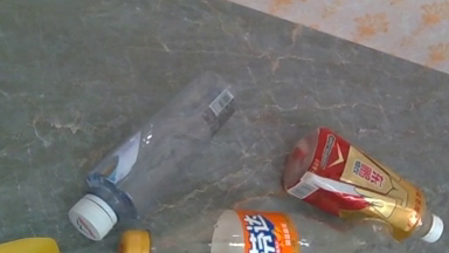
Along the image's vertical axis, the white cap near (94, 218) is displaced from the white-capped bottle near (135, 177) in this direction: down.
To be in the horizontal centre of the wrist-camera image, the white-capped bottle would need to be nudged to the right.
